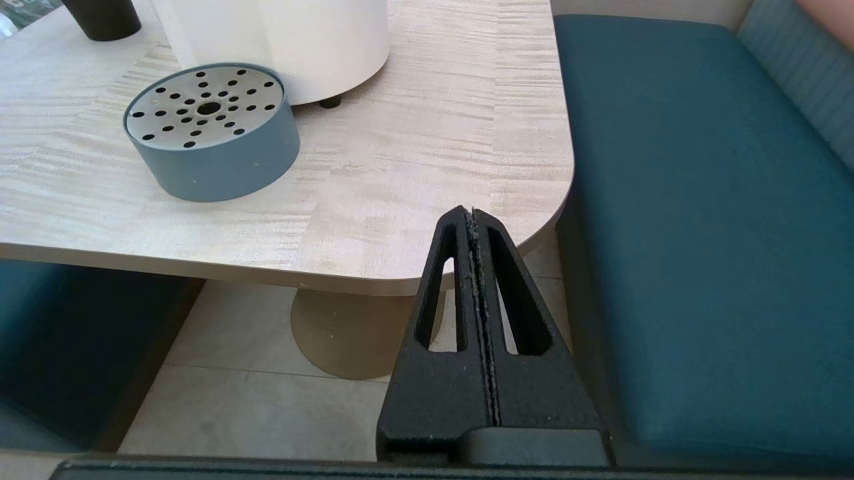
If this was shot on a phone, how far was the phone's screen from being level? Around 40°
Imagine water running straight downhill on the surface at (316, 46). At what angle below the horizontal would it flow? Around 88°
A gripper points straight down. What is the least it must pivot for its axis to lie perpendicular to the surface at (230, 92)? Around 5°
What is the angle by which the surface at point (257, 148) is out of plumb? Around 2°
